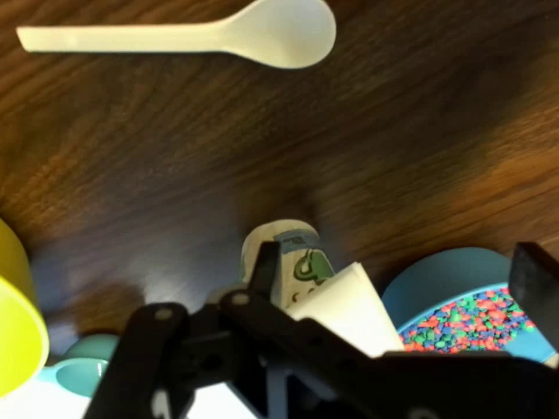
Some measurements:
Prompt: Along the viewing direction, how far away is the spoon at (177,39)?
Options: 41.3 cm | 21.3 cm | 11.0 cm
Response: 21.3 cm

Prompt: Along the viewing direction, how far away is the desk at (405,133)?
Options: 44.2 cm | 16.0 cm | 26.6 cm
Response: 26.6 cm

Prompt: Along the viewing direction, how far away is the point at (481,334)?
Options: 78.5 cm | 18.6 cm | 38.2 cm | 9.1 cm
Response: 38.2 cm

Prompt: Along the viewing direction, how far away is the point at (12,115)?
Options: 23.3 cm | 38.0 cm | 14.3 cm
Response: 23.3 cm

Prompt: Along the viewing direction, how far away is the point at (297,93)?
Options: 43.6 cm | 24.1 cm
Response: 24.1 cm

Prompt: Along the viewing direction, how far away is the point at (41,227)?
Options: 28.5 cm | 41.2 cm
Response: 28.5 cm

